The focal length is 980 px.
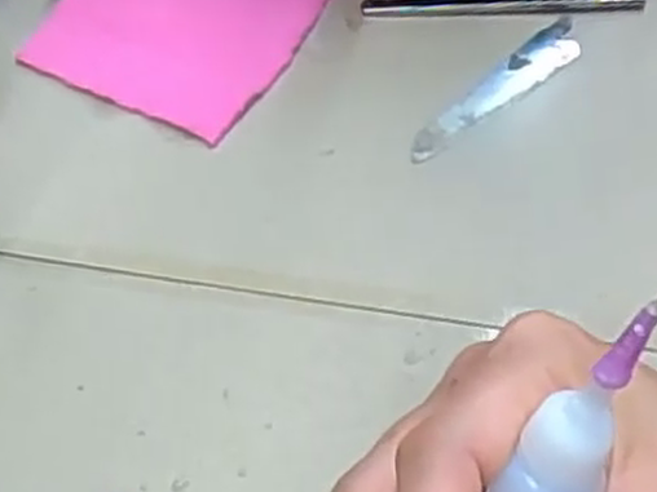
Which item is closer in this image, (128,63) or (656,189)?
(656,189)

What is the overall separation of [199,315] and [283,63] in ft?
0.434

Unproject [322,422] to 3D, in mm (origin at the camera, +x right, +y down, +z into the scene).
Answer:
(-2, 61, 334)

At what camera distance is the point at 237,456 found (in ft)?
1.078

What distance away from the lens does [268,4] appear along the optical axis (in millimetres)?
470

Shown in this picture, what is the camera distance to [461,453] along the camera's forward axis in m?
0.194

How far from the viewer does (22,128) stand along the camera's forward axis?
432mm

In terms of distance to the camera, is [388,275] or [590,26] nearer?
[388,275]

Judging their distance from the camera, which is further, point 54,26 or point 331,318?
point 54,26

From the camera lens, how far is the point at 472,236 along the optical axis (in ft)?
1.231

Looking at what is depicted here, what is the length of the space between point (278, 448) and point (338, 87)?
171 millimetres

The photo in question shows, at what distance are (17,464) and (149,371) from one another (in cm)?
5.5

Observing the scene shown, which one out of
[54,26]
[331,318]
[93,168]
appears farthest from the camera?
[54,26]

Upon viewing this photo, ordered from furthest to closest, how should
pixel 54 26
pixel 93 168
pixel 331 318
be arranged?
pixel 54 26 → pixel 93 168 → pixel 331 318

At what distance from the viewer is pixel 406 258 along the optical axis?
1.215 ft

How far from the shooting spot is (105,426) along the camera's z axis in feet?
1.107

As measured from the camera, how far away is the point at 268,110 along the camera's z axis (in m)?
0.423

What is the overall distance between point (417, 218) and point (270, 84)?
0.097 meters

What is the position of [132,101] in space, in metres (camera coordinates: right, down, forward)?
(-0.084, -0.062, 0.432)

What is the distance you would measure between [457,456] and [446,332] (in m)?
0.156

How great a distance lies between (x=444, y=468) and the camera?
0.631 ft

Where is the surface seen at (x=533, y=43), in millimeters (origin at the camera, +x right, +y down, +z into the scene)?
(91, -89, 441)

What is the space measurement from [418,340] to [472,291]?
0.093ft
